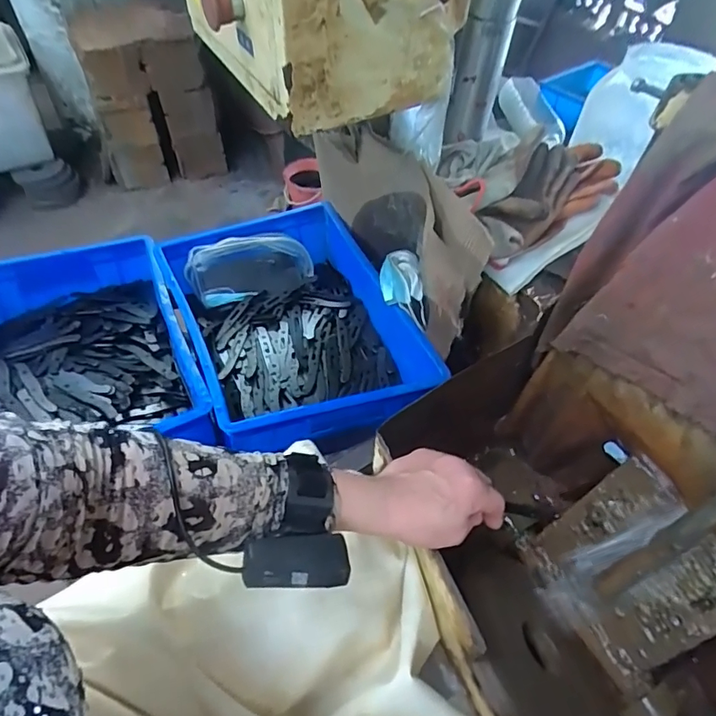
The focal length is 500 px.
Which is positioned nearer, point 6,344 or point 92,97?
point 6,344

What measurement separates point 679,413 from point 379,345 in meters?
0.429

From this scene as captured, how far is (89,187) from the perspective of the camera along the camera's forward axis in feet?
6.719

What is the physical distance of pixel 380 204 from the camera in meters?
0.714

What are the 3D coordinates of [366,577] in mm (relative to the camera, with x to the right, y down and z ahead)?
(7, 193, 438)

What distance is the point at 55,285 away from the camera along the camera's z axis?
78.1cm

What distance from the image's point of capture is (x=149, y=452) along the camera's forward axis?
317 millimetres

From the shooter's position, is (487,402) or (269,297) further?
(269,297)

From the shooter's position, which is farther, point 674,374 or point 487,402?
point 487,402

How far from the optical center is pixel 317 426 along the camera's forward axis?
0.613 m

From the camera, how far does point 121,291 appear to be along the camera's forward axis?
81.4 cm

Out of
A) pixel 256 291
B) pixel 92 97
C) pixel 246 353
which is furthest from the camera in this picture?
pixel 92 97

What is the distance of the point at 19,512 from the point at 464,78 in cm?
65.8

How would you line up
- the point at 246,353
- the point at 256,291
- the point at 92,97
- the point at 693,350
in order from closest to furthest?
the point at 693,350 < the point at 246,353 < the point at 256,291 < the point at 92,97

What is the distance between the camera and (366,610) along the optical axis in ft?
1.447

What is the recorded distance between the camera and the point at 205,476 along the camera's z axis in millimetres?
332

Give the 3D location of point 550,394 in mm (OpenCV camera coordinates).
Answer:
(223, 42, 576)

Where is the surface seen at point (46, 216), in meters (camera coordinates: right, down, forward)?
(-1.173, -0.532, 1.876)

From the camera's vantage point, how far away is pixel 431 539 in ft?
1.317

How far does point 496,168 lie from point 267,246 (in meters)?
0.376

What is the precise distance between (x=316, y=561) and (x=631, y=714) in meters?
0.377

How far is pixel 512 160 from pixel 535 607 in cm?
53.6

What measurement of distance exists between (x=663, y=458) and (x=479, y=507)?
0.189 metres
